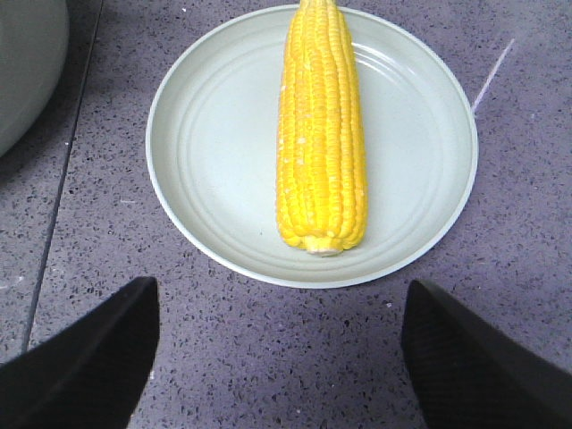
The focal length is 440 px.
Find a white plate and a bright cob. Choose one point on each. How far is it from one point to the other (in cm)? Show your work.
White plate: at (211, 127), depth ≈ 28.6 cm
Bright cob: at (320, 167), depth ≈ 22.9 cm
Difference across the image ≈ 7.3 cm
Depth difference = 28.6 − 22.9 = 5.7 cm
Straight-line distance = √(difference across the image² + depth difference²) = √(7.3² + 5.7²) = 9.3 cm
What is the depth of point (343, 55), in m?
0.258
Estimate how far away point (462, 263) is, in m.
0.259
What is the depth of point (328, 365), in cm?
23.5
